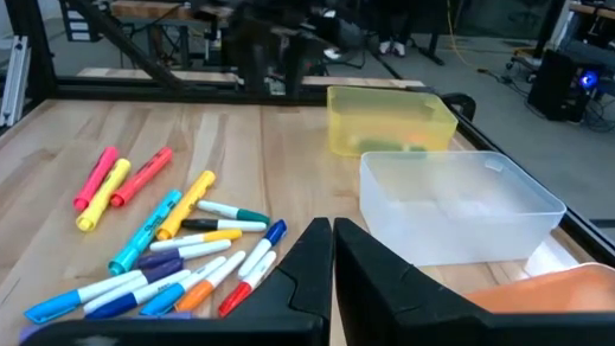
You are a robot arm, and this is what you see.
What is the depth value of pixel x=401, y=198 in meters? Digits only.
0.5
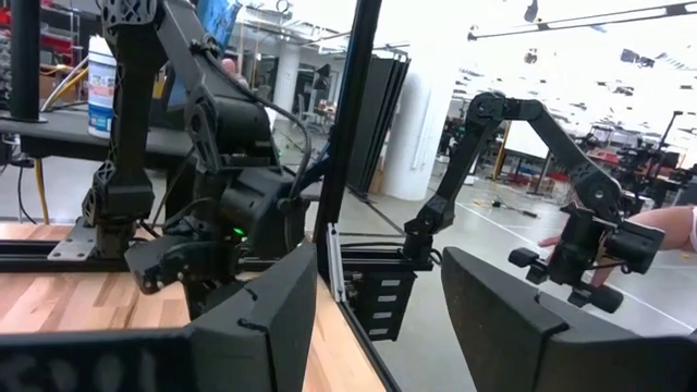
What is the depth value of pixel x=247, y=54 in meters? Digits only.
4.7
